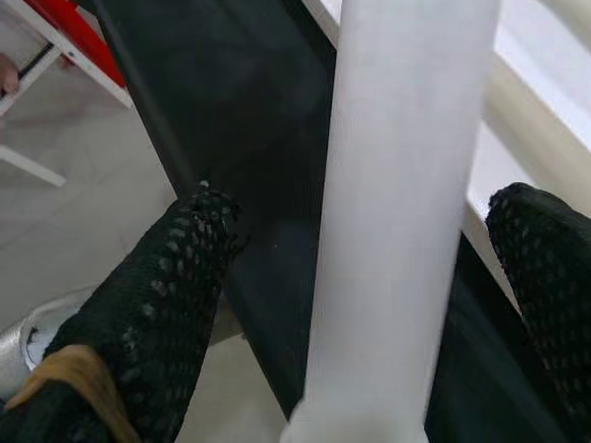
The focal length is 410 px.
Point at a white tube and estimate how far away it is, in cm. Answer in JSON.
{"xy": [420, 12], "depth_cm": 8.3}
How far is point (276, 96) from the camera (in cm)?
30.3
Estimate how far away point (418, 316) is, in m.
0.092
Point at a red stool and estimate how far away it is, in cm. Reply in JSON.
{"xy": [62, 12], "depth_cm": 85.1}
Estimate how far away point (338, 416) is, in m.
0.094
